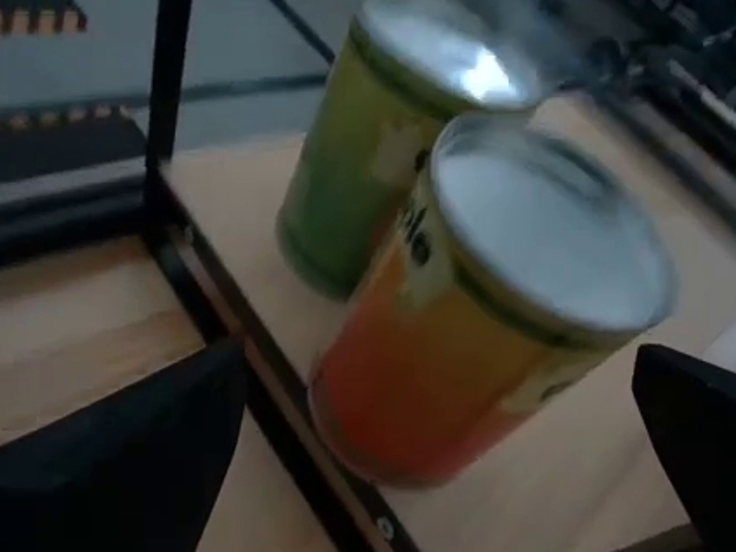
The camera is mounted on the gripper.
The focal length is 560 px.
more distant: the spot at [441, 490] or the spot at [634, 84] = The spot at [634, 84].
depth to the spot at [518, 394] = 142 millimeters.
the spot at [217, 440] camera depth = 92 millimeters.
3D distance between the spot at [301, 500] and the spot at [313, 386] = 53 millimeters.
